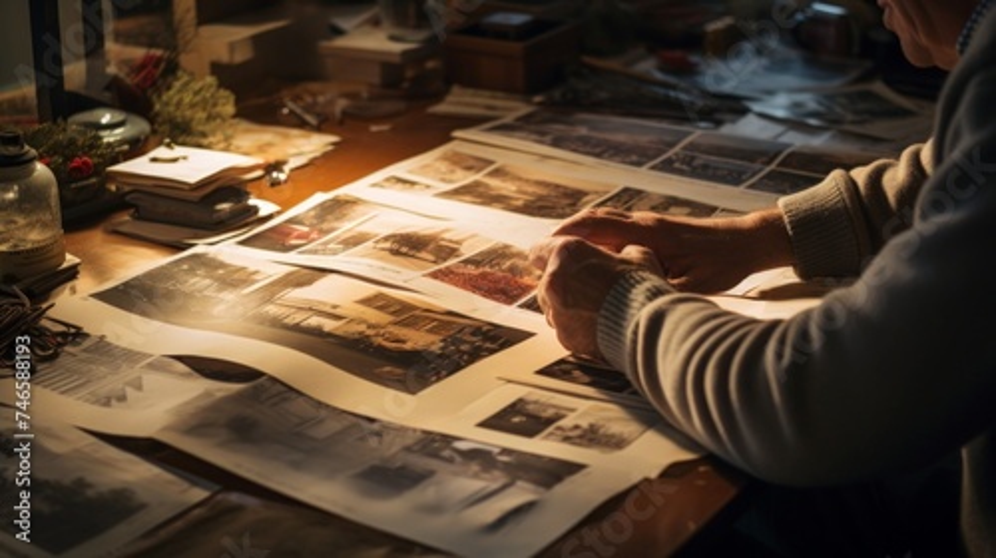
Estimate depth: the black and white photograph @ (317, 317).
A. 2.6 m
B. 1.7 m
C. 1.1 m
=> B.
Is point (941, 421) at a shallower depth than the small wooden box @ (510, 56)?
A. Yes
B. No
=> A.
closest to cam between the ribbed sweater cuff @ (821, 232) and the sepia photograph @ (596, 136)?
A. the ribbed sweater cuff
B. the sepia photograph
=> A.
